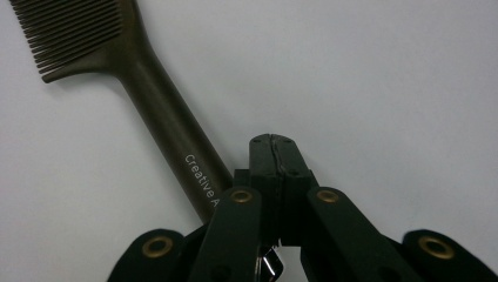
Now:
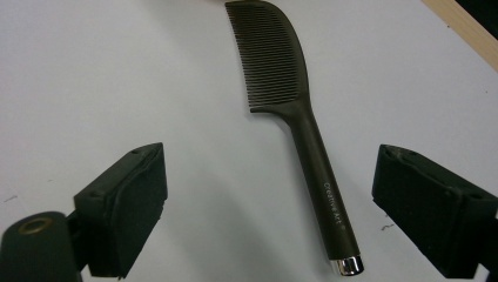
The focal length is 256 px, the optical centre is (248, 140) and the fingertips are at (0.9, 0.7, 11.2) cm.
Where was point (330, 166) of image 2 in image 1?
[197, 124]
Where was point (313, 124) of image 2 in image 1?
[153, 67]
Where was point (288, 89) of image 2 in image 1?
[103, 26]
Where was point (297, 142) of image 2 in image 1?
[137, 102]
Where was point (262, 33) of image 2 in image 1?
out of view
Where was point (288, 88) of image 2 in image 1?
[103, 24]
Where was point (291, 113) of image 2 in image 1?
[112, 61]
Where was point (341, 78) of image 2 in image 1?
out of view
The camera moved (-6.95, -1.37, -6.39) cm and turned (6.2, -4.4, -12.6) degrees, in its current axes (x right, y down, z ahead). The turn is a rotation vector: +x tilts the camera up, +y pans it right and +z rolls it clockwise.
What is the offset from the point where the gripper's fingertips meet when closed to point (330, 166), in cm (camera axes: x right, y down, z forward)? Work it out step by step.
In image 1: (197, 124)
Lens distortion: small
Without the rotation = (197, 124) rotated by (-6.2, 4.4, 12.6) degrees = (219, 143)
Parallax in x = 219 − 330 = -111 px
Pixels from centre = 219 − 248 = -29 px
Depth = (focal length × move right − pixels from centre × move ahead) ÷ parallax = (256 × (-6.95) − (-29) × (-6.39)) ÷ (-111) = (-1779.2 − 185.31) ÷ (-111) = -1964.51 ÷ (-111) = 17.7 cm
Right of the camera = (x − centre x) × depth ÷ focal length = (330 − 248) × 17.7 ÷ 256 = 5.7 cm
Down from the camera = (y − centre y) × depth ÷ focal length = (166 − 140) × 17.7 ÷ 256 = 1.8 cm
From the fingertips = (right, down, depth) − fingertips = (5.7, 1.8, 17.7) − (0.9, 0.7, 11.2) = (4.8, 1.1, 6.5) cm
Between the fingers? no
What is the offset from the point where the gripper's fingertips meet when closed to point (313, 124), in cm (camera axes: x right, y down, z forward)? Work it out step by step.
In image 1: (153, 67)
Lens distortion: small
Without the rotation = (153, 67) rotated by (-6.2, 4.4, 12.6) degrees = (191, 81)
Parallax in x = 191 − 313 = -122 px
Pixels from centre = 191 − 248 = -57 px
Depth = (focal length × move right − pixels from centre × move ahead) ÷ parallax = (256 × (-6.95) − (-57) × (-6.39)) ÷ (-122) = (-1779.2 − 364.23) ÷ (-122) = -2143.43 ÷ (-122) = 17.6 cm
Right of the camera = (x − centre x) × depth ÷ focal length = (313 − 248) × 17.6 ÷ 256 = 4.5 cm
Down from the camera = (y − centre y) × depth ÷ focal length = (124 − 140) × 17.6 ÷ 256 = -1.1 cm
From the fingertips = (right, down, depth) − fingertips = (4.5, -1.1, 17.6) − (0.9, 0.7, 11.2) = (3.6, -1.8, 6.4) cm
Between the fingers? no
